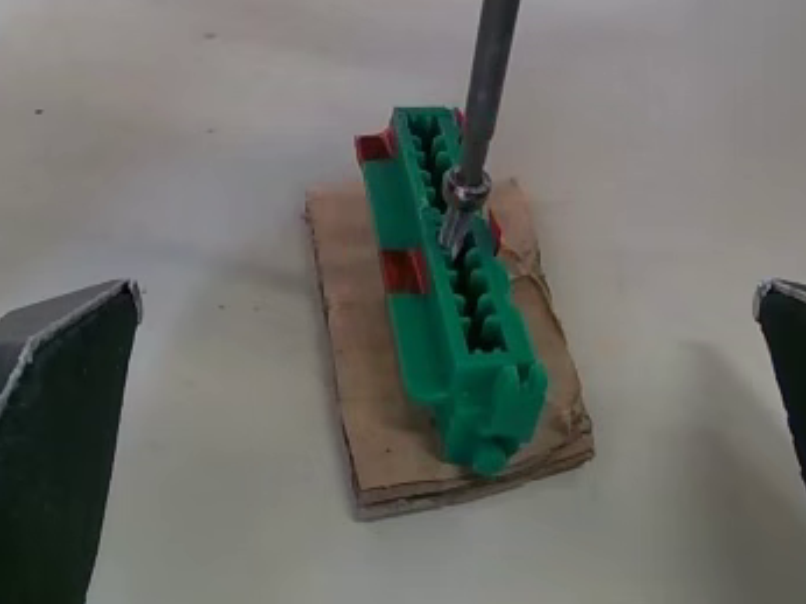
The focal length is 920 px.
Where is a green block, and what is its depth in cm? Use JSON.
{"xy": [469, 367], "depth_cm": 9.1}
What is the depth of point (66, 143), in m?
0.142
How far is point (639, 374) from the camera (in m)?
0.110
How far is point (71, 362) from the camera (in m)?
0.081
